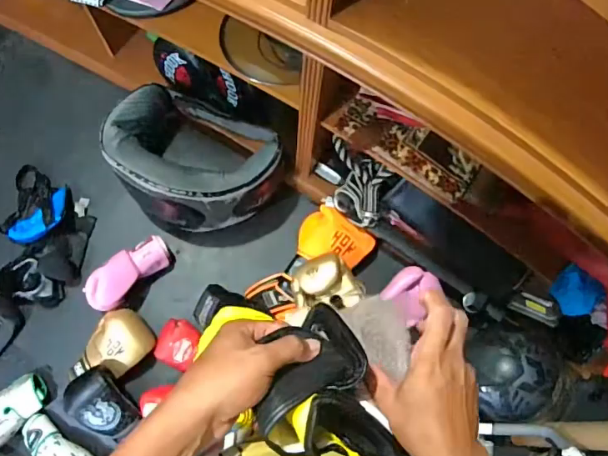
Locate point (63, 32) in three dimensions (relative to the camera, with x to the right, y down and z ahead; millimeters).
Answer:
(-820, -708, 1549)

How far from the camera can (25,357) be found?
135.3cm

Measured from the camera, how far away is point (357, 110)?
1.028m

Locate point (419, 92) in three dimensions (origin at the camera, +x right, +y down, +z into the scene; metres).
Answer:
(0.159, -0.194, 0.692)

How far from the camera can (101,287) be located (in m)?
1.243

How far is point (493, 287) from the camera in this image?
4.056 feet

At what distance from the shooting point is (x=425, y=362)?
1.297ft

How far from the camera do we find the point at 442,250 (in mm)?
1282

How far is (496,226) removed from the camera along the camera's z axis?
1.006m

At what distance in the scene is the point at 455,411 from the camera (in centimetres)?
38.3

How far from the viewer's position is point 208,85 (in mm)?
1325
